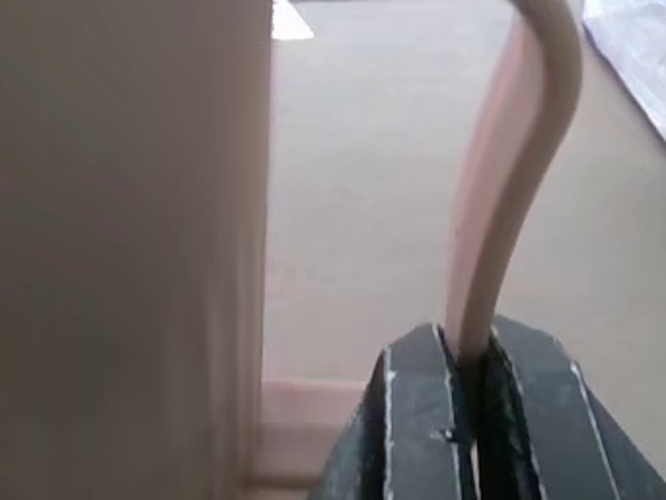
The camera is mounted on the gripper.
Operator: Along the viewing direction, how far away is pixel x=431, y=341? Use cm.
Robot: ~8.2 cm.
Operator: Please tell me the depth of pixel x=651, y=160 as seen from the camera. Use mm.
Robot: ~224 mm.
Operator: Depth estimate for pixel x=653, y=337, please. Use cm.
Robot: ~15.8 cm.
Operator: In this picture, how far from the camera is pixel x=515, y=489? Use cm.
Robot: ~6.7 cm.
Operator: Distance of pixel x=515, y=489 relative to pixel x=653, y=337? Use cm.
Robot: ~10.4 cm.
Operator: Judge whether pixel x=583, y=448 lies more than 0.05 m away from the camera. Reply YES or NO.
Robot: YES.
